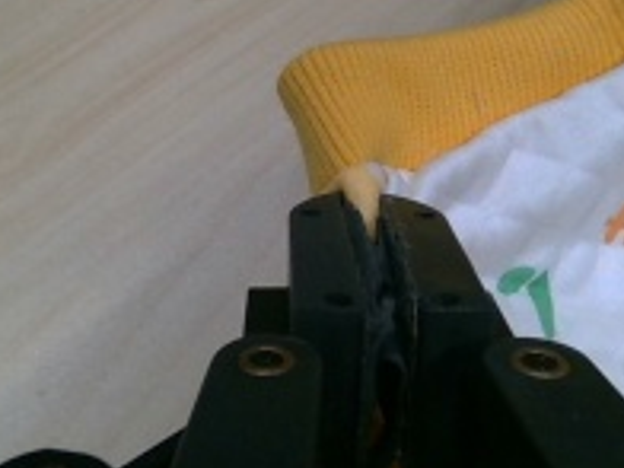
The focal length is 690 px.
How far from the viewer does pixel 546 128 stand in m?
0.106

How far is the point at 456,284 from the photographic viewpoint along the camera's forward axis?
0.080 metres

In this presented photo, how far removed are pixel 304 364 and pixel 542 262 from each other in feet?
0.235

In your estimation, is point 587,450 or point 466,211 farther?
point 466,211

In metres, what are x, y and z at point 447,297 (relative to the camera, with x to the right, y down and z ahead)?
(0.015, 0.007, 0.078)

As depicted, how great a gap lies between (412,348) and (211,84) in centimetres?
14.0

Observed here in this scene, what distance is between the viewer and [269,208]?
0.607ft

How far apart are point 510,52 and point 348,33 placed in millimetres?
114

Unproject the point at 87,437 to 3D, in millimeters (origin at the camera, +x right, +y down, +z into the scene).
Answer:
(-51, 47, 158)

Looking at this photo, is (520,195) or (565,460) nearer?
(565,460)

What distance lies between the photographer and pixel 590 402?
0.065 meters

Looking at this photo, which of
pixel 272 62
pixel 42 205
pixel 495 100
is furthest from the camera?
pixel 272 62

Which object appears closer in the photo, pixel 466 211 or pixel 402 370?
pixel 402 370

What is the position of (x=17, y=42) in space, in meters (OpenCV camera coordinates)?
(-0.087, -0.057, 0.200)

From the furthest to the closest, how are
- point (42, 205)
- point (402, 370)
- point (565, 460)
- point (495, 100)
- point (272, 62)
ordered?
point (272, 62) → point (42, 205) → point (495, 100) → point (402, 370) → point (565, 460)

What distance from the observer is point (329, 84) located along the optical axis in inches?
3.82

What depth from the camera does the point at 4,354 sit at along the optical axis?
164mm

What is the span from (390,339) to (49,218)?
0.406ft

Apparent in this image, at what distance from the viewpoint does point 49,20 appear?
8.05 inches

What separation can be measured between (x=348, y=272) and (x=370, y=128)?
0.082 ft

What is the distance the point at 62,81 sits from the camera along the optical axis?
19.6 cm

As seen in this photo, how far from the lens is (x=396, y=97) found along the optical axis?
0.324 feet

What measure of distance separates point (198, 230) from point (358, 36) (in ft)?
0.262
